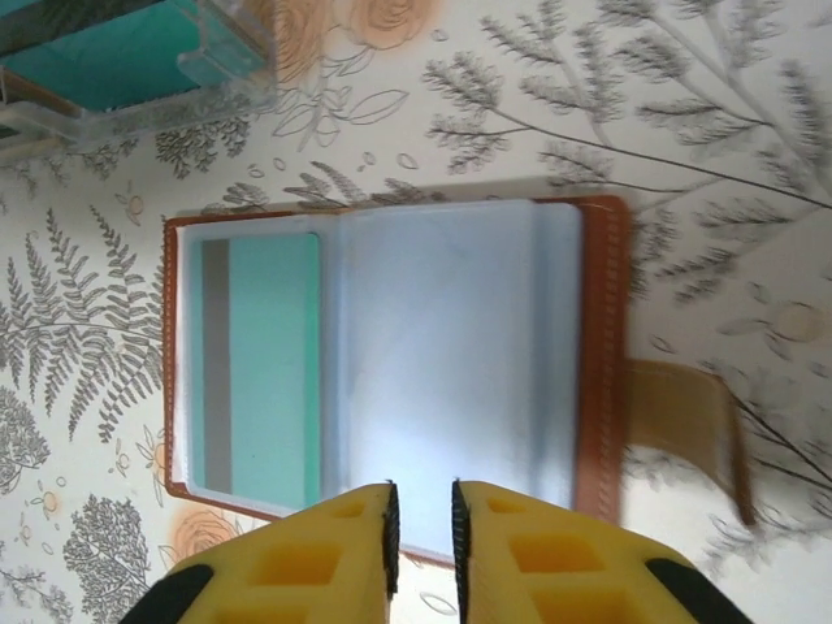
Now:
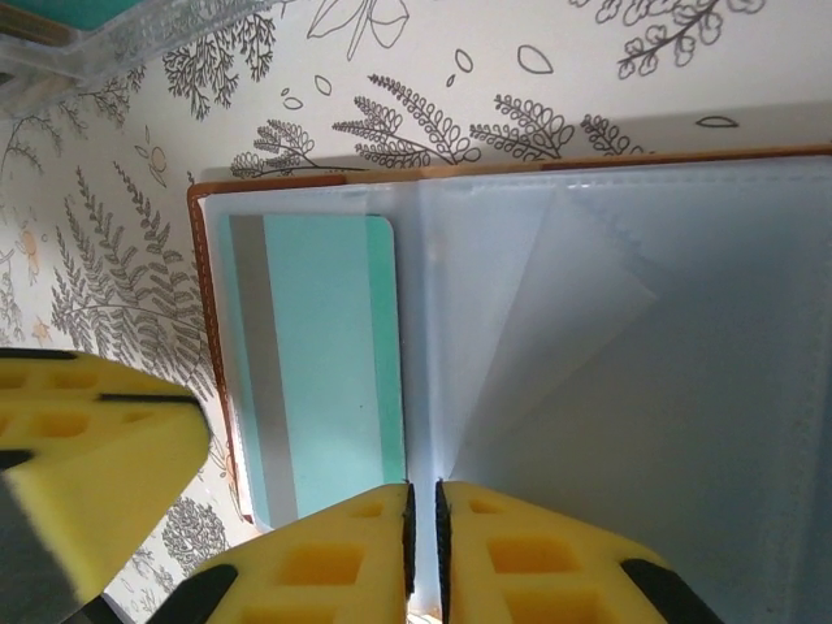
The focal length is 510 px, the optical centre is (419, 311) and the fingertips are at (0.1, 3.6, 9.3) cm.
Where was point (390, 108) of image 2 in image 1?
[323, 181]
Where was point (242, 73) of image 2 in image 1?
[220, 152]
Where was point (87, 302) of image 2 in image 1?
[29, 323]
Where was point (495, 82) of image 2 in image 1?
[386, 171]
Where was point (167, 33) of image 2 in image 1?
[163, 120]
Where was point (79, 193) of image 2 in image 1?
[46, 229]
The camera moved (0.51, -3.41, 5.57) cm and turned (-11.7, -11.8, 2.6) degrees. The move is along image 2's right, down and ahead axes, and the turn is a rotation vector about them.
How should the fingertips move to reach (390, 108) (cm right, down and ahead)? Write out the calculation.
In image 1: (323, 181)
Lens distortion: small
Corrected for the turn = (323, 181) rotated by (11.7, 11.8, -2.6) degrees = (418, 68)
Parallax in y = 68 − 108 = -40 px
Pixels from centre = 68 − 311 = -243 px
Depth = (focal length × move down − pixels from centre × move ahead) ÷ parallax = (510 × (-3.41) − (-243) × 5.57) ÷ (-40) = (-1739.1 − (-1353.51)) ÷ (-40) = -385.59 ÷ (-40) = 9.6 cm
Right of the camera = (x − centre x) × depth ÷ focal length = (390 − 419) × 9.6 ÷ 510 = -0.5 cm
Down from the camera = (y − centre y) × depth ÷ focal length = (108 − 311) × 9.6 ÷ 510 = -3.8 cm
Offset = (right, down, depth) − fingertips = (-0.5, -3.8, 9.6) − (0.1, 3.6, 9.3) = (-0.6, -7.4, 0.3) cm
Would the fingertips close on that exact spot? no
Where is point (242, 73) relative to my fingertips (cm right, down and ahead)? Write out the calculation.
In image 1: (220, 152)
Lens distortion: small
Corrected for the turn = (220, 152) rotated by (11.7, 11.8, -2.6) degrees = (313, 49)
Parallax in x = 313 − 242 = 71 px
Pixels from centre = 313 − 419 = -106 px
Depth = (focal length × move right − pixels from centre × move ahead) ÷ parallax = (510 × 0.51 − (-106) × 5.57) ÷ 71 = (260.1 − (-590.42)) ÷ 71 = 850.52 ÷ 71 = 12.0 cm
Right of the camera = (x − centre x) × depth ÷ focal length = (242 − 419) × 12.0 ÷ 510 = -4.2 cm
Down from the camera = (y − centre y) × depth ÷ focal length = (73 − 311) × 12.0 ÷ 510 = -5.6 cm
Offset = (right, down, depth) − fingertips = (-4.2, -5.6, 12.0) − (0.1, 3.6, 9.3) = (-4.3, -9.2, 2.7) cm
Would the fingertips close on that exact spot? no
